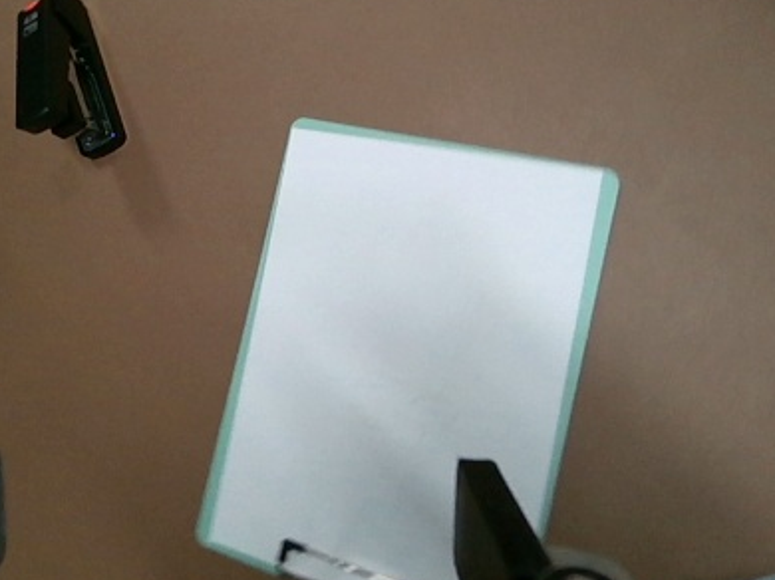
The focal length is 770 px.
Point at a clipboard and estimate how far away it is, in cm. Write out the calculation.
Pixel: (430, 273)
Edges: (243, 340), (568, 417)
Span in pixels = sqrt((568 - 243)^2 + (417 - 340)^2) = 334 px
Actual span ≈ 22.0 cm
Depth = focal length * actual span / span in pixels = 770 * 22.0 / 334 = 50.7 cm
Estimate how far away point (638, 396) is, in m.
0.45
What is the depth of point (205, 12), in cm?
59.7
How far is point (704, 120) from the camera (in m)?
0.46
